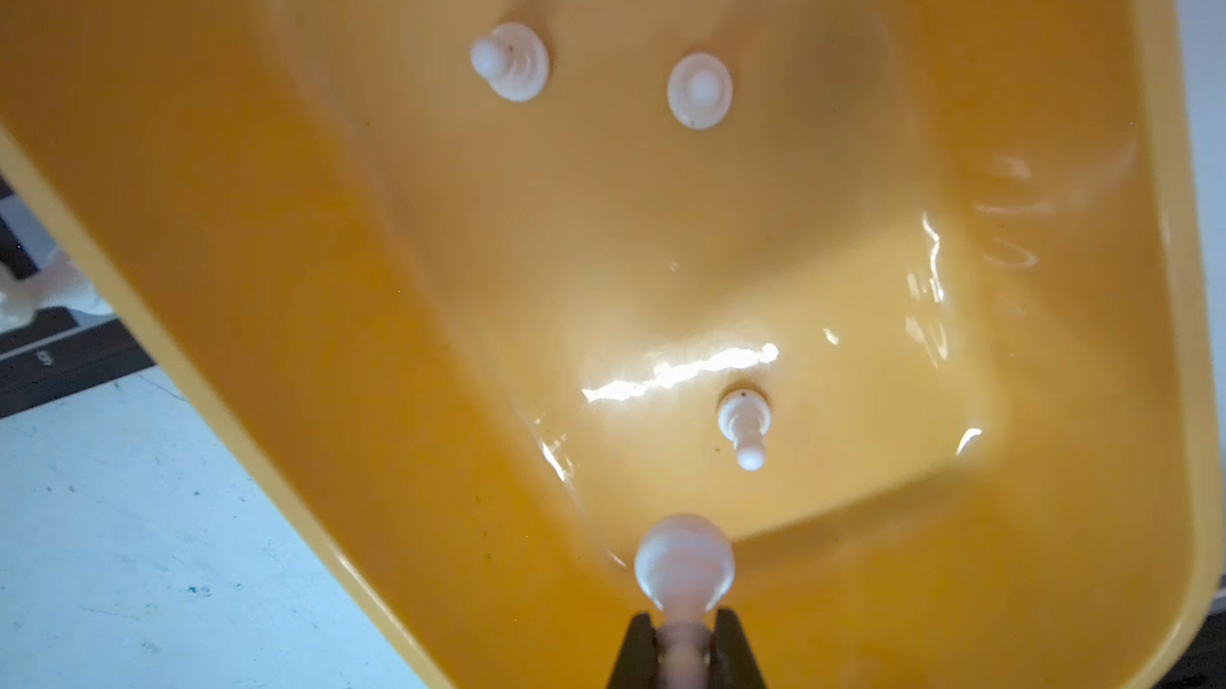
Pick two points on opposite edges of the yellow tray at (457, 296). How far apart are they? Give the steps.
True size ≈ 17.8 cm
Edge pixels: (134, 331), (1205, 331)
Apparent size = 1205 - 134 = 1071 px
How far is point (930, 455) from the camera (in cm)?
17.0
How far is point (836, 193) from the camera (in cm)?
14.2
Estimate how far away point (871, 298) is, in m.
0.15
